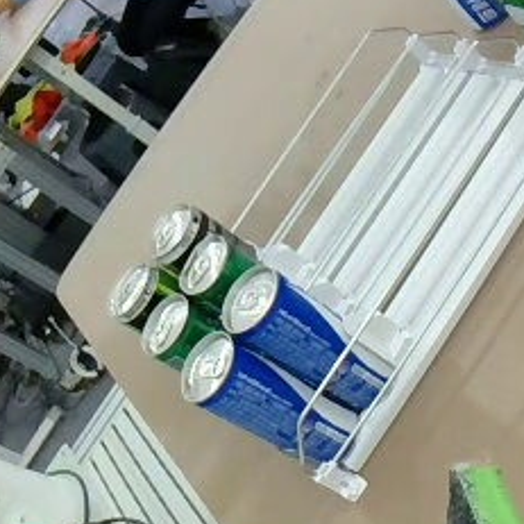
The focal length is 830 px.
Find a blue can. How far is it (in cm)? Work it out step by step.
Location: (230, 382)
Opposite edges: (247, 430), (283, 372)
Span in the image = sqrt((283 - 247)^2 + (430 - 372)^2) = 68 px
True span ≈ 4.7 cm
Distance = focal length * true span / span in the image = 830 * 4.7 / 68 = 57.4 cm
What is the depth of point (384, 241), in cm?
69.6
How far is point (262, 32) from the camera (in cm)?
111.0
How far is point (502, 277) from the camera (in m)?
0.592
